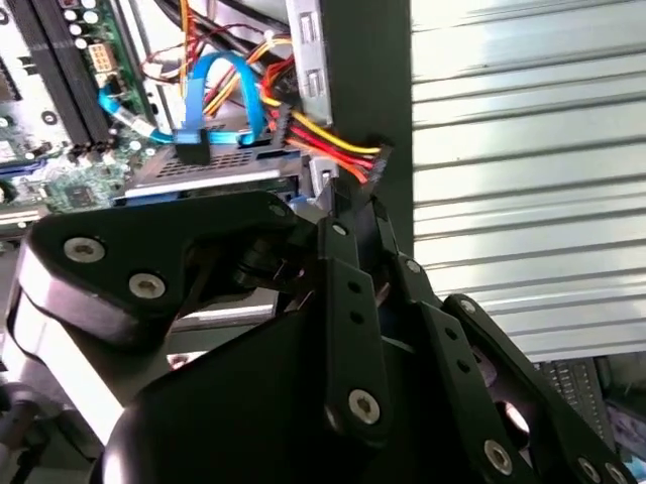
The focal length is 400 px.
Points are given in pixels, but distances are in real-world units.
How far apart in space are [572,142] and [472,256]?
0.148 m

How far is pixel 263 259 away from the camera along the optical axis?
0.360 feet

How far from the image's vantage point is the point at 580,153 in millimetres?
382

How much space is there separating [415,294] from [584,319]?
49.6 cm

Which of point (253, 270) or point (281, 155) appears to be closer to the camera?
point (253, 270)

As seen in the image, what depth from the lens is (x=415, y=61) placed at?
335 millimetres

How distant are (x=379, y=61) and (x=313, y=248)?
10.1cm

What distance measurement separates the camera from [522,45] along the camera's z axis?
33.0 centimetres

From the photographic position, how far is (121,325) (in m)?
0.067

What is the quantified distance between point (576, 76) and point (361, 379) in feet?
1.268

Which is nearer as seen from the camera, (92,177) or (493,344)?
(493,344)

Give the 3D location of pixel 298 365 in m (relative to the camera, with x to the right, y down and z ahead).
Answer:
(-0.005, 0.024, 0.076)

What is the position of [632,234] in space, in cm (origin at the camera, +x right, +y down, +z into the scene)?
(33.9, -0.6, 43.1)

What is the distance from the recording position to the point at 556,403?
9.4 cm

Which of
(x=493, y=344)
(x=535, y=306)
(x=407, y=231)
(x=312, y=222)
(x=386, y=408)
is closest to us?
(x=386, y=408)

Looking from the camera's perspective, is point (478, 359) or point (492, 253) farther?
point (492, 253)

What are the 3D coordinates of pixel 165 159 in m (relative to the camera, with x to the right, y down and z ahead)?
(-0.108, -0.055, 0.274)

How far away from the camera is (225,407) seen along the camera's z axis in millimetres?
62

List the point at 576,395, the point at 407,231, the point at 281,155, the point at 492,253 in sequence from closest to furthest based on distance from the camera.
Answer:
the point at 407,231
the point at 281,155
the point at 492,253
the point at 576,395

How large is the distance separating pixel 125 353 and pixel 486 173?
1.270ft

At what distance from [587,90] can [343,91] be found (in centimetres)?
29.2

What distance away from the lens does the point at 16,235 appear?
390 millimetres

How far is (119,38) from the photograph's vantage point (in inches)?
12.12
